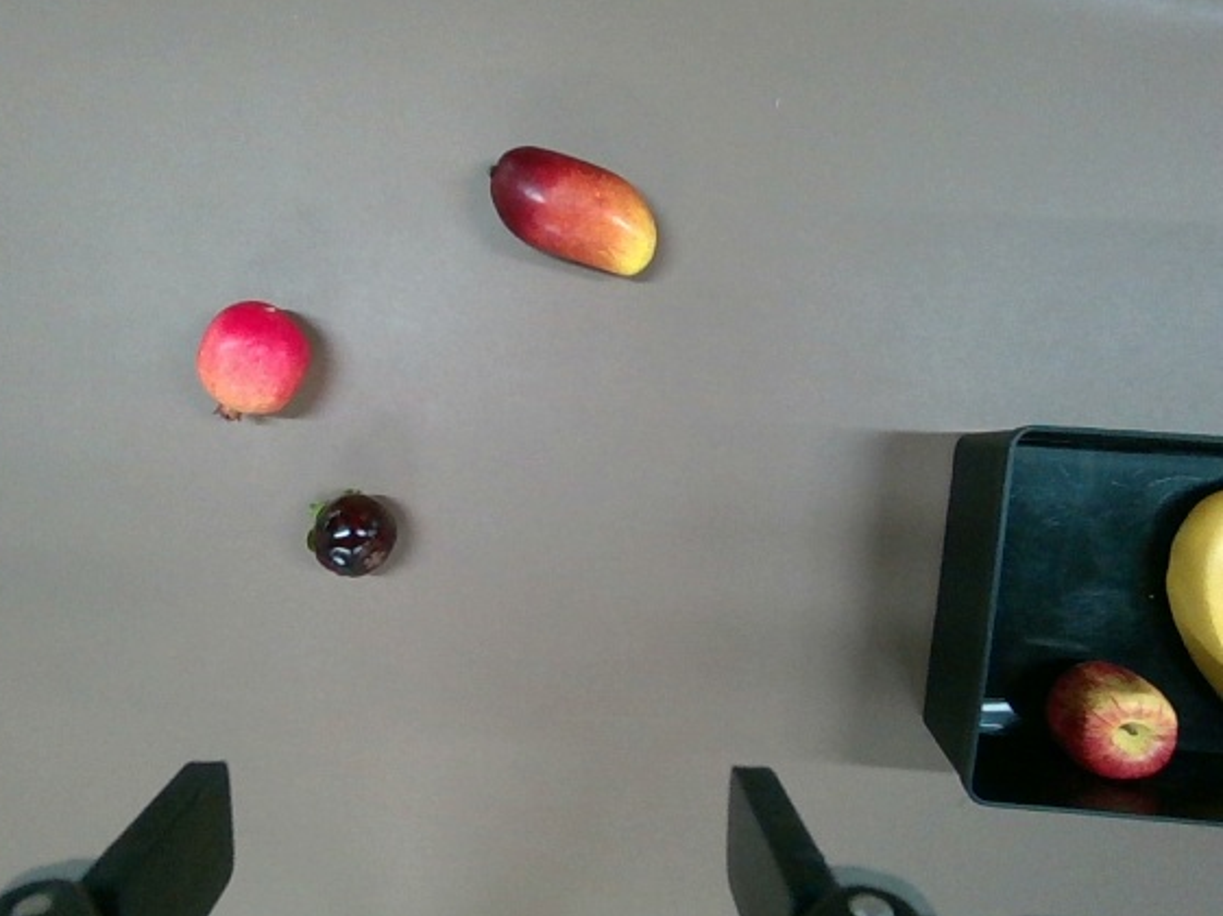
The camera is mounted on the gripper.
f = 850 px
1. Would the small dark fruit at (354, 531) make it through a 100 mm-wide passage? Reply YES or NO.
YES
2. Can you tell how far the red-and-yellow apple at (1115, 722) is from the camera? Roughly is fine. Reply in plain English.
About 542 mm.
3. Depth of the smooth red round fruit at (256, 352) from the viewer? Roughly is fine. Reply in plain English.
Roughly 572 mm from the viewpoint.
